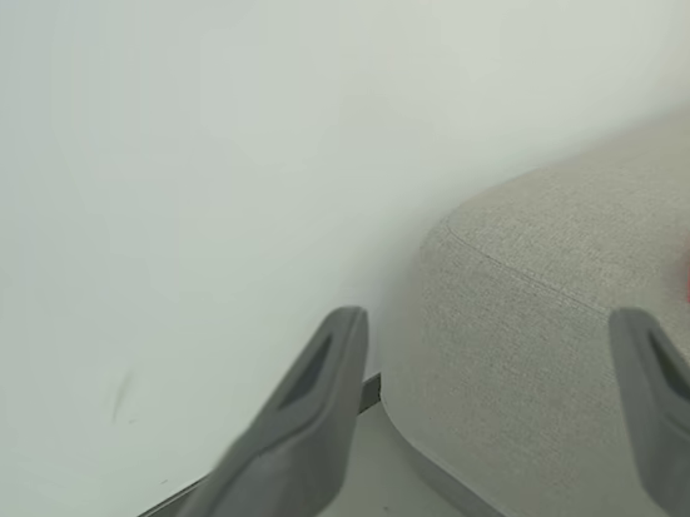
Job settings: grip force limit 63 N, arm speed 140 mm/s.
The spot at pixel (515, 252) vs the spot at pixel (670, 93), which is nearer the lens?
Going with the spot at pixel (515, 252).

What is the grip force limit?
The grip force limit is 63 N.

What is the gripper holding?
The gripper isn't holding anything.

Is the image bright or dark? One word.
Bright

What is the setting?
It is an indoor space with upholstered furniture against a plain wall.

